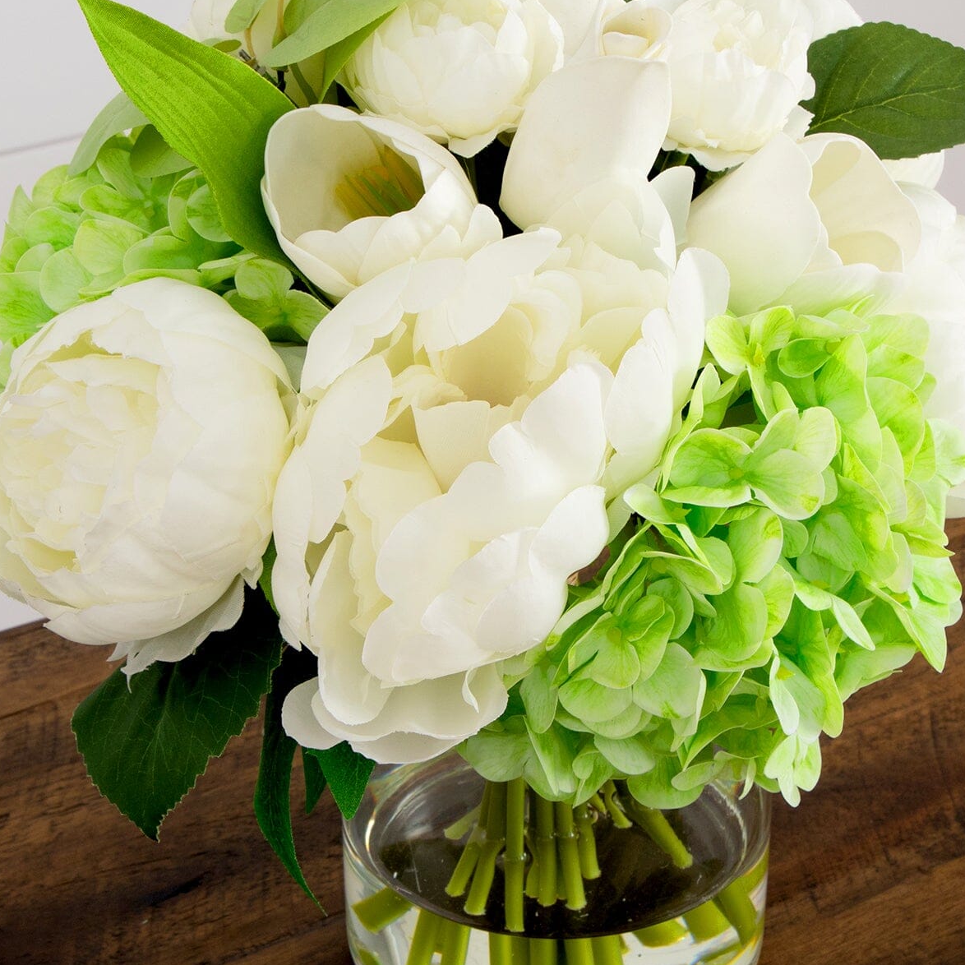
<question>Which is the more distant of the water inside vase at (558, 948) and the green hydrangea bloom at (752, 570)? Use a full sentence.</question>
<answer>Between the water inside vase at (558, 948) and the green hydrangea bloom at (752, 570), the one lying at greater depth is the water inside vase.</answer>
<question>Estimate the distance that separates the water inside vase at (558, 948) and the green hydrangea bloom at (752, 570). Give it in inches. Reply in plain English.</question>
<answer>Straight-line distance, the water inside vase at (558, 948) to the green hydrangea bloom at (752, 570): 7 inches.</answer>
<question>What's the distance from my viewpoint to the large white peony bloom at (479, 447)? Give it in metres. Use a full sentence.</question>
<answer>The range from the camera to the large white peony bloom at (479, 447) is 0.58 metres.</answer>
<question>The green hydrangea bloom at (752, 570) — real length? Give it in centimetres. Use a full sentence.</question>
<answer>From one end to the other, the green hydrangea bloom at (752, 570) is roughly 14 centimetres.</answer>
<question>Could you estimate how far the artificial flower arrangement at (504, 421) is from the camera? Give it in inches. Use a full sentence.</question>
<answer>The range from the camera to the artificial flower arrangement at (504, 421) is 23 inches.</answer>
